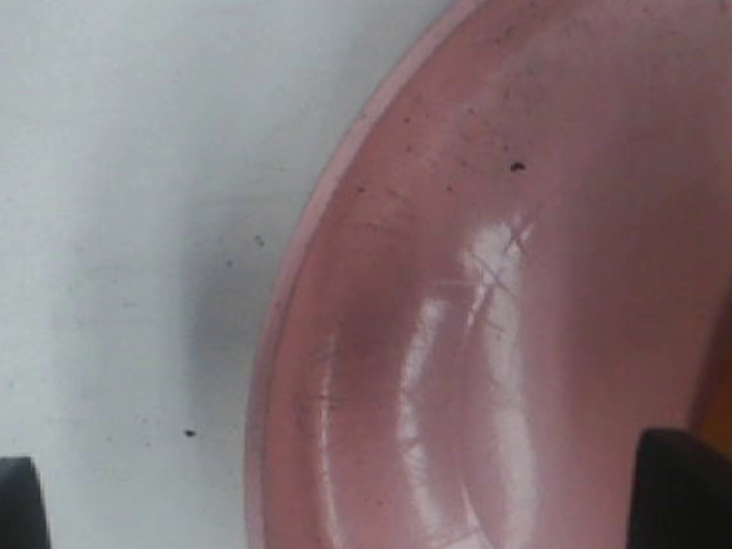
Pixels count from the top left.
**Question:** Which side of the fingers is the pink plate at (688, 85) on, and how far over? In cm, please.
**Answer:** right by 7.0 cm

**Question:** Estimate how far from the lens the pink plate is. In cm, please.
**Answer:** around 18.0 cm

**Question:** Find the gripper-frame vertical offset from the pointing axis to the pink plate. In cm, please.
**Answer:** up by 3.9 cm

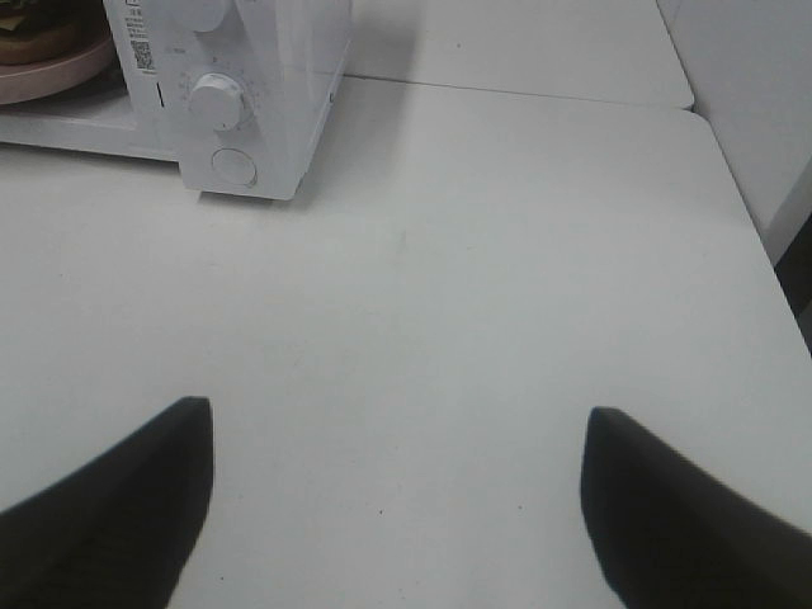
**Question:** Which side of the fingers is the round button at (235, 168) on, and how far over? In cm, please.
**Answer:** left by 12.8 cm

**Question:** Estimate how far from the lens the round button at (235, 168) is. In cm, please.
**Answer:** around 50.8 cm

